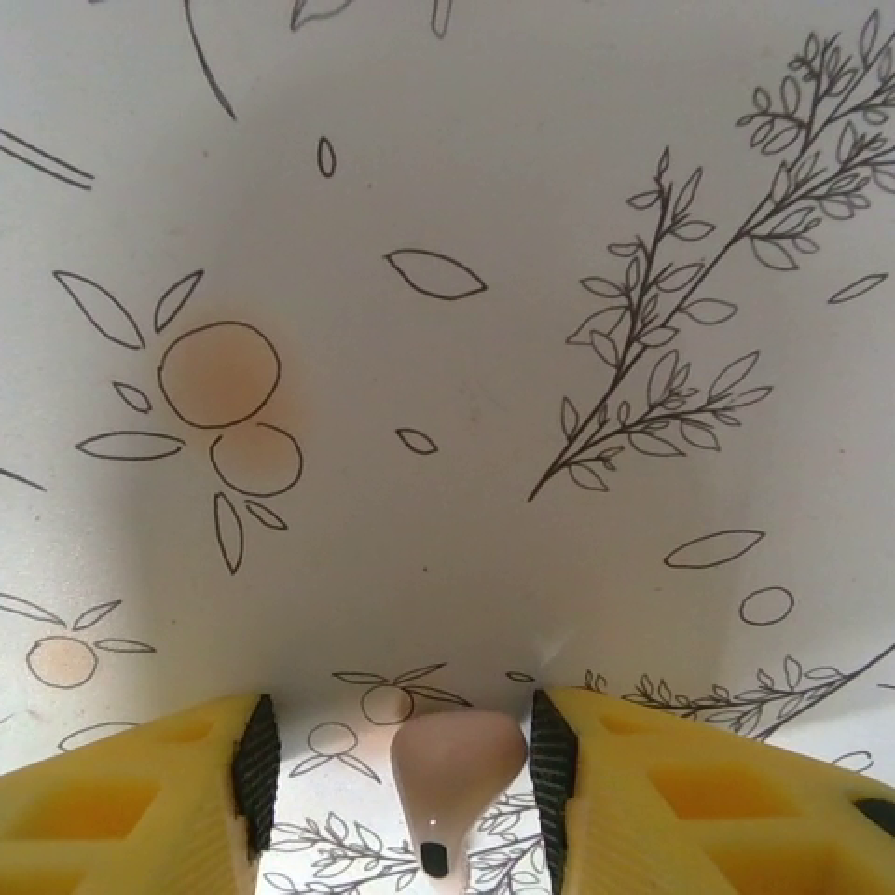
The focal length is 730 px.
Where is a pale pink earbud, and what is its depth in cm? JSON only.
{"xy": [452, 774], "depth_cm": 8.8}
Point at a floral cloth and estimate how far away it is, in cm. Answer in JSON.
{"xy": [541, 280], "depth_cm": 7.2}
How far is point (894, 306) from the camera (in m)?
0.073
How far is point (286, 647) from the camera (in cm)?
8.8
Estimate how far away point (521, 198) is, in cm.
6.9
